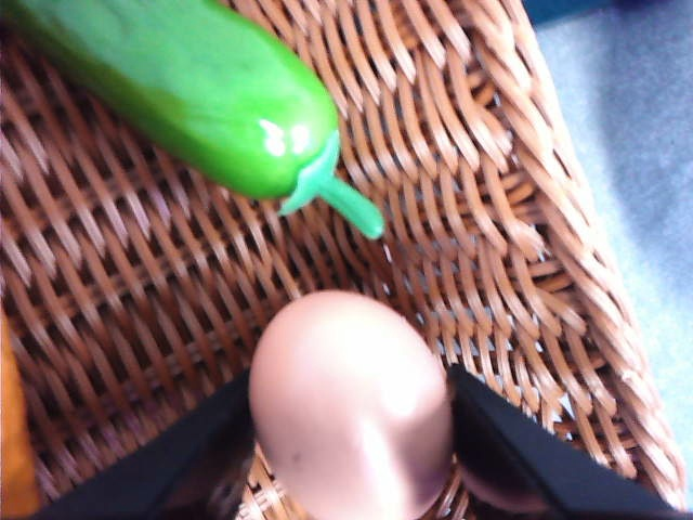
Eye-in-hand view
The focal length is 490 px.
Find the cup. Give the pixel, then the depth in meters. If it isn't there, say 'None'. None
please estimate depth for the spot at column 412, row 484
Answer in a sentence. The spot at column 412, row 484 sits 0.090 m from the camera.
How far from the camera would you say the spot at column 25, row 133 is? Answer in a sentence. From the lens, the spot at column 25, row 133 is about 0.107 m away.
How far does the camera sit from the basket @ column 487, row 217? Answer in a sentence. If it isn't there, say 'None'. Seen from the camera, the basket @ column 487, row 217 lies at a depth of 0.112 m.
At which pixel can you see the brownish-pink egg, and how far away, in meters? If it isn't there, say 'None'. column 353, row 406, 0.089 m
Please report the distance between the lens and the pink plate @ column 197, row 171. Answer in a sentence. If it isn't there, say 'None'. None
